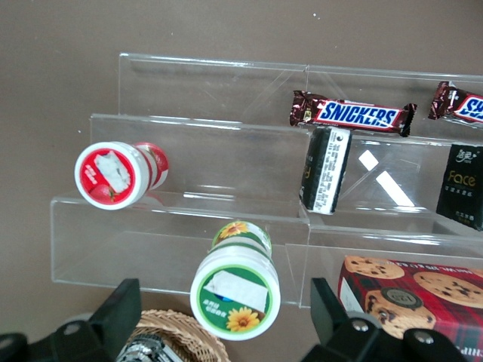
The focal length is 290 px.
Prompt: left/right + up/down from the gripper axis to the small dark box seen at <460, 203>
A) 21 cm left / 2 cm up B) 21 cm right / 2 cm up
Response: B

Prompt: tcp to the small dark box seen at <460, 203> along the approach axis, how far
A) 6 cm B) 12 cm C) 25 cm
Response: B

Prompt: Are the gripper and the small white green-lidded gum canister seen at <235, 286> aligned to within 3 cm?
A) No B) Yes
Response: B

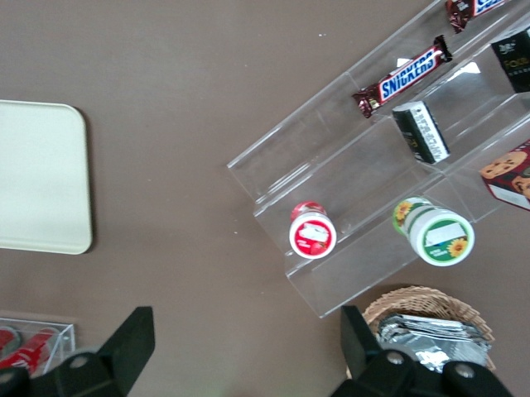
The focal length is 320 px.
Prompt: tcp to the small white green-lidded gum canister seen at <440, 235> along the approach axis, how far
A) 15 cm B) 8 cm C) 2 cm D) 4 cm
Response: A

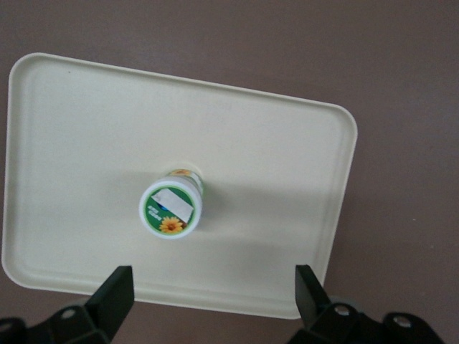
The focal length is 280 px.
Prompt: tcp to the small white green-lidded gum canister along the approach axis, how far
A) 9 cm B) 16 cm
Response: A

